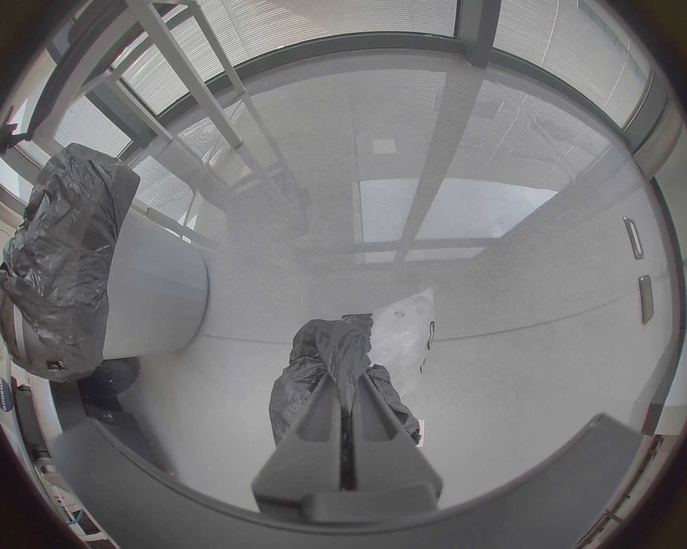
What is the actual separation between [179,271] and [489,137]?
524 millimetres

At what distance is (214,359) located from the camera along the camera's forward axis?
0.693 ft

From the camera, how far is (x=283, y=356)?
197 millimetres

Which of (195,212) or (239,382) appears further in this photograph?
(195,212)

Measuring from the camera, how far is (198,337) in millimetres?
225

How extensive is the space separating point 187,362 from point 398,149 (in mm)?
456

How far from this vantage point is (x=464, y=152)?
217mm

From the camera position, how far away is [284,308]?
210 mm

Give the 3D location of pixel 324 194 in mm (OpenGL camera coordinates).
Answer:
(-24, 109, -236)

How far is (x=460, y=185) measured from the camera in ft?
0.676

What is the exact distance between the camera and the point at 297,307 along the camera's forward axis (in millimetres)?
207

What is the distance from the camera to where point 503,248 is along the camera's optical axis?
0.178 meters

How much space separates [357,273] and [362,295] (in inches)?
1.00

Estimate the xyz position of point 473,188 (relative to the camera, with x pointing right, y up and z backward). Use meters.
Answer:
(0.178, 0.117, -0.202)

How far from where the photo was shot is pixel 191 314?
21.2cm

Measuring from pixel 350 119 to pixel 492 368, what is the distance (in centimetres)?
42.4

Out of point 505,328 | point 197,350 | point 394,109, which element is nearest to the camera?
point 505,328

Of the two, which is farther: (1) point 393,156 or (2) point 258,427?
(1) point 393,156

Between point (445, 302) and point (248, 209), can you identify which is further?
point (248, 209)

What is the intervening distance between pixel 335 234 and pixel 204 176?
1.103ft

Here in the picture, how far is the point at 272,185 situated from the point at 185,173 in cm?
30.0

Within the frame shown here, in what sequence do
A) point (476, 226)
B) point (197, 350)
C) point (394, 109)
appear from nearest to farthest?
1. point (476, 226)
2. point (197, 350)
3. point (394, 109)

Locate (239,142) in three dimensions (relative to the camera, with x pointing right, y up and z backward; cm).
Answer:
(-21.8, 28.2, -30.8)
